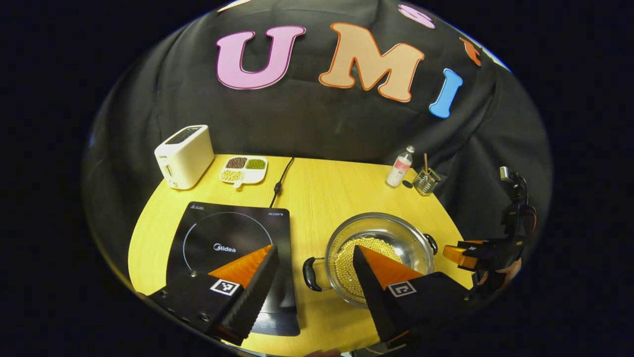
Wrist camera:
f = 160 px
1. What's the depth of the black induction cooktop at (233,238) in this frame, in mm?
I'd estimate 258mm.
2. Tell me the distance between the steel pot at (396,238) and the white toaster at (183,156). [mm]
They're about 624mm apart.
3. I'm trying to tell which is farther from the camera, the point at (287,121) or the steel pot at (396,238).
The point at (287,121), I'd say.
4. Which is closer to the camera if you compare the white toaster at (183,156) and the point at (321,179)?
The white toaster at (183,156) is nearer.
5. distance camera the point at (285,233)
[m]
About 0.301m from the camera.
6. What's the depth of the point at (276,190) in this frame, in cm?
Somewhere near 43.0cm.
